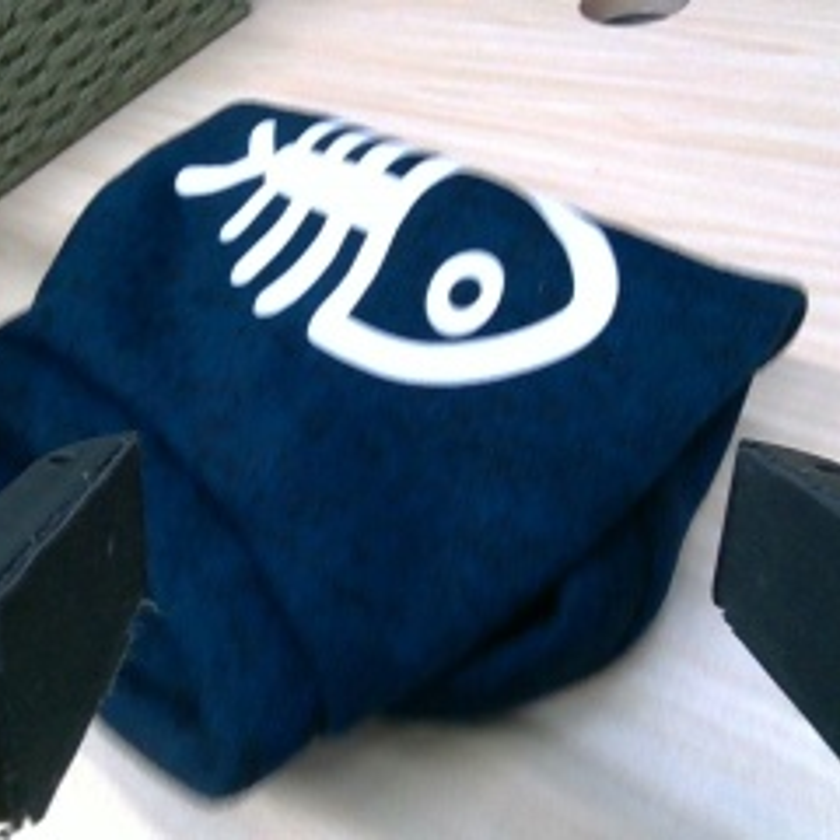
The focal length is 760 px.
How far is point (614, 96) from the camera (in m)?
0.31
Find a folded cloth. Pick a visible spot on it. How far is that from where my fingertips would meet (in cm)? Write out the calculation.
Where the fingertips would meet: pixel (416, 464), depth ≈ 11.2 cm
Folded cloth: pixel (386, 456), depth ≈ 17.1 cm
Forward = object depth - fingertip depth = 17.1 - 11.2 = 5.9 cm
Right of the fingertips ≈ -0.2 cm
Down from the fingertips ≈ 0.2 cm
Total distance = √(forward² + right² + down²) = √(5.9² + (-0.2)² + 0.2²) = 5.9 cm
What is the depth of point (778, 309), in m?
0.17
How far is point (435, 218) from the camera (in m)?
0.19
